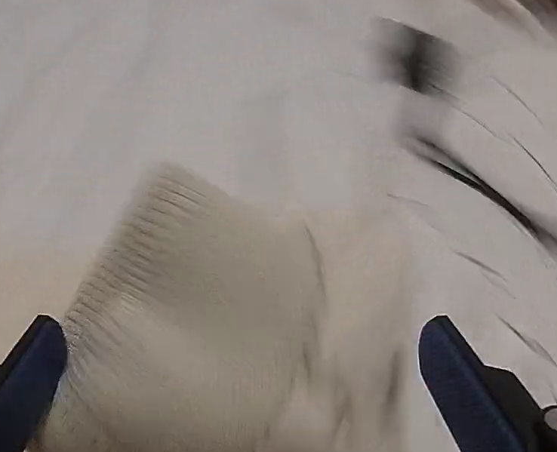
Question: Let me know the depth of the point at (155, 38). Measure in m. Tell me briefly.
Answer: Relative to the camera, the point at (155, 38) sits at a depth of 0.322 meters.

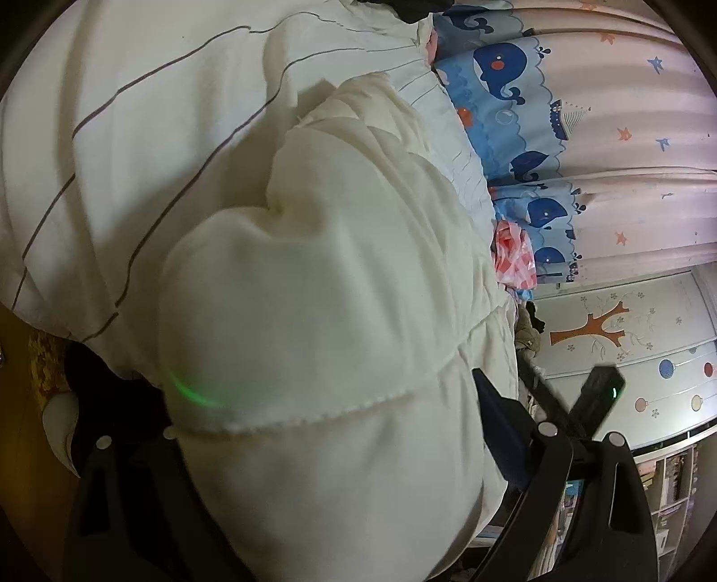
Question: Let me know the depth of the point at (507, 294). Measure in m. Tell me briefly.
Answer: Relative to the camera, the point at (507, 294) sits at a depth of 1.074 meters.

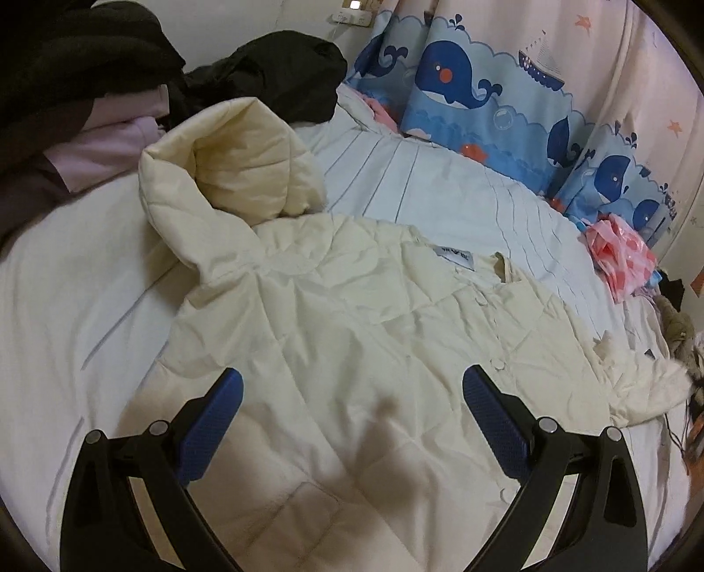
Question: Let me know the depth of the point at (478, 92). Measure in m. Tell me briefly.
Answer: Relative to the camera, the point at (478, 92) sits at a depth of 0.616 meters.

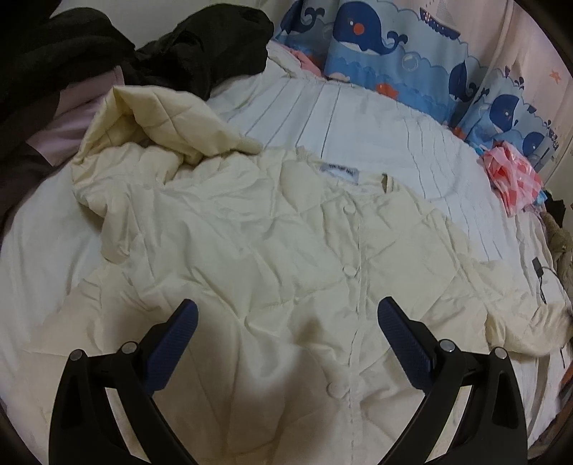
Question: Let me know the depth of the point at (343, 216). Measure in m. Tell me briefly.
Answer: Relative to the camera, the point at (343, 216) sits at a depth of 0.215 meters.

